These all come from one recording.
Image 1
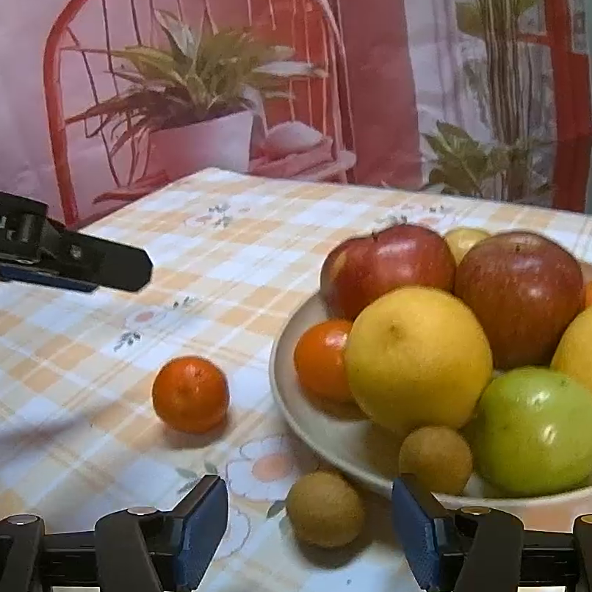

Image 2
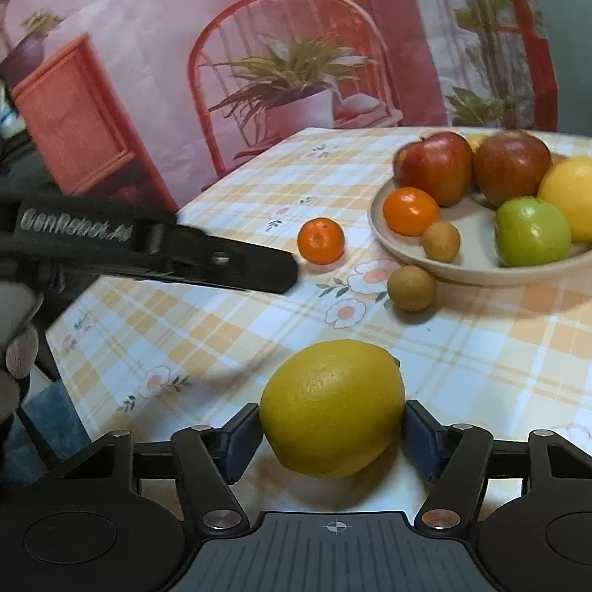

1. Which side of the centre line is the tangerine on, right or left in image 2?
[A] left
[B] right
B
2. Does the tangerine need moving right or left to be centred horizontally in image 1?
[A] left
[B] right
B
